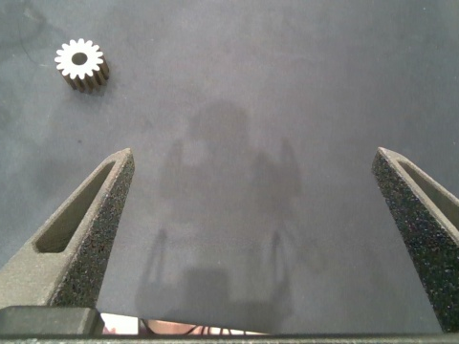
Q1. The gear at pixel column 81, row 61 — depth? Use centimetres. Number only.
A1. 29.2

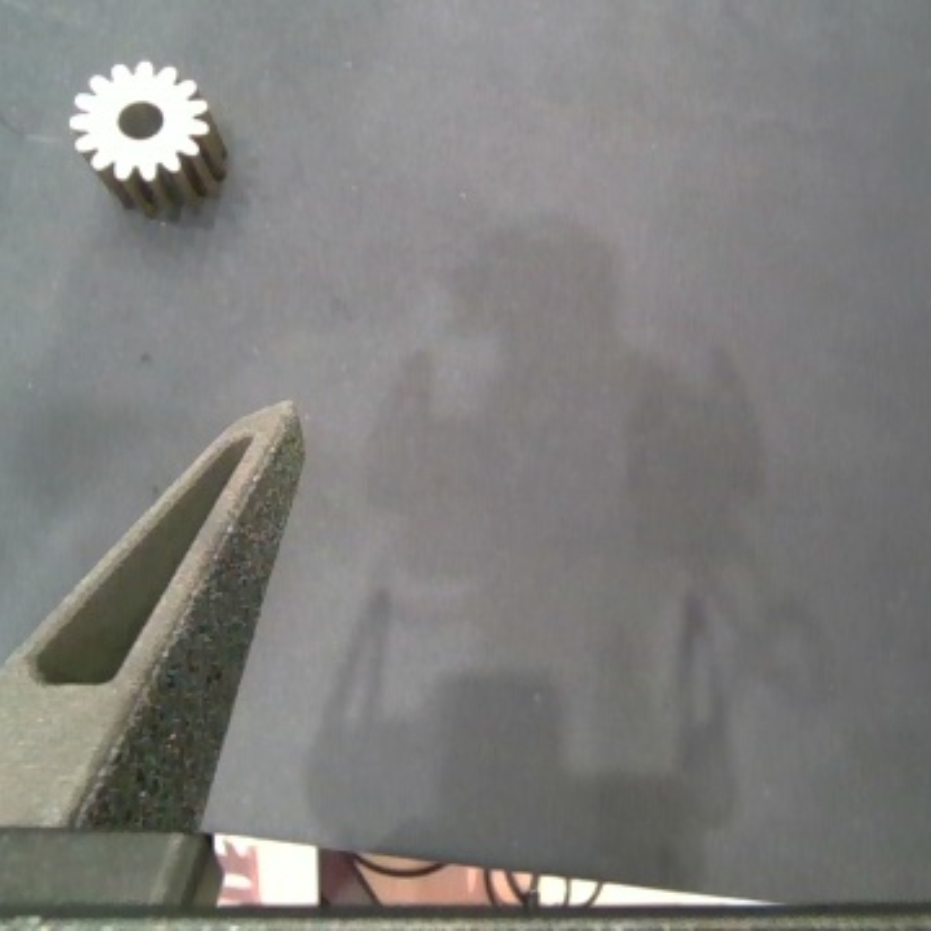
Q2. The gear — depth? Use centimetres. Number only.
A2. 26.6

